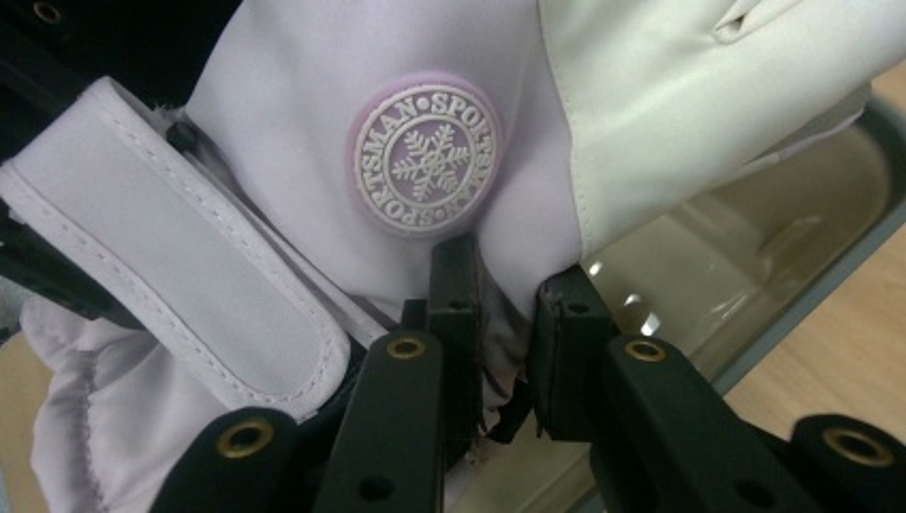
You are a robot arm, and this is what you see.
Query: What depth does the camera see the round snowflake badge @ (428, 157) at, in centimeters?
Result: Roughly 8 cm from the viewpoint.
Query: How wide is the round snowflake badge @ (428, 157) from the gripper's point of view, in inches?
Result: I'd say 1 in.
